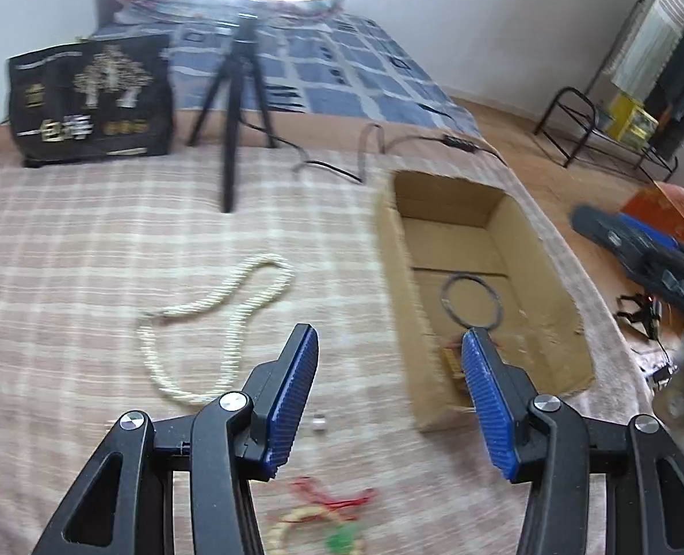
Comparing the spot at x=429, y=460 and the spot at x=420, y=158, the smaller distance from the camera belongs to the spot at x=429, y=460.
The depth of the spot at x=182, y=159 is 385 mm.
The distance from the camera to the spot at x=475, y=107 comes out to 1671 mm.
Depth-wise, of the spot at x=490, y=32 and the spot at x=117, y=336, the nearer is the spot at x=117, y=336.
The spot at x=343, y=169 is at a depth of 441 mm.
